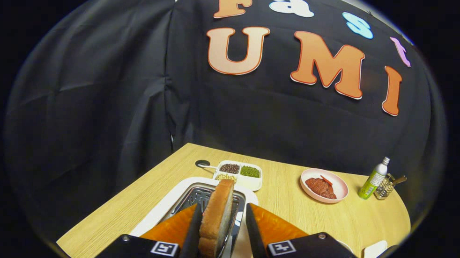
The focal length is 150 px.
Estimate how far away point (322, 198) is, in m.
0.379
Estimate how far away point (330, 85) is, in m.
0.518
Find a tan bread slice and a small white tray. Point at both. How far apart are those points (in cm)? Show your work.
Tan bread slice: at (215, 225), depth ≈ 9.0 cm
Small white tray: at (250, 182), depth ≈ 46.5 cm
Offset in the image plane ≈ 11.7 cm
Depth offset = 46.5 - 9.0 = 37.5 cm
Straight-line distance = sqrt(offset in the image plane^2 + depth offset^2) = sqrt(11.7^2 + 37.5^2) = 39.3 cm
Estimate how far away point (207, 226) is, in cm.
8.9
